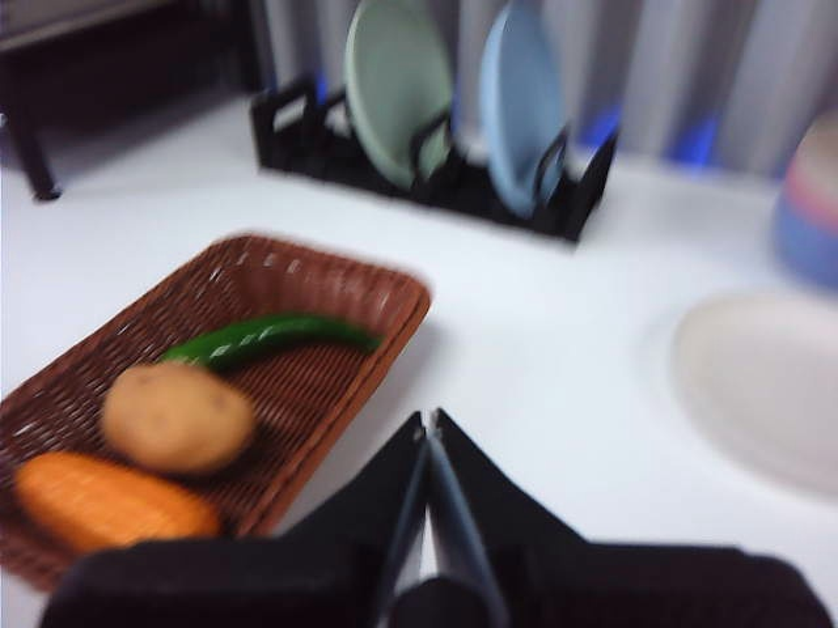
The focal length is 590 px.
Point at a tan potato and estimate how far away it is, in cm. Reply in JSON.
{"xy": [177, 416], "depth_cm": 33.1}
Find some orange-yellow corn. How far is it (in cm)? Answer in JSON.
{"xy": [106, 503], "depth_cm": 30.1}
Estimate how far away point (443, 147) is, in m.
0.718
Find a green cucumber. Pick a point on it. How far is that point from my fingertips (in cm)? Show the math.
Where the fingertips would meet: pixel (434, 453), depth ≈ 12.3 cm
Green cucumber: pixel (263, 335), depth ≈ 43.1 cm
Forward = object depth - fingertip depth = 43.1 - 12.3 = 30.8 cm
Right of the fingertips ≈ -12.2 cm
Down from the fingertips ≈ -1.2 cm
Total distance = sqrt(forward^2 + right^2 + down^2) = sqrt(30.8^2 + (-12.2)^2 + (-1.2)^2) = 33.1 cm
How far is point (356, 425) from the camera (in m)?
0.419
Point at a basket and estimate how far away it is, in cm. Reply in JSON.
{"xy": [329, 280], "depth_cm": 47.4}
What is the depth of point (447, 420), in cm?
12.0
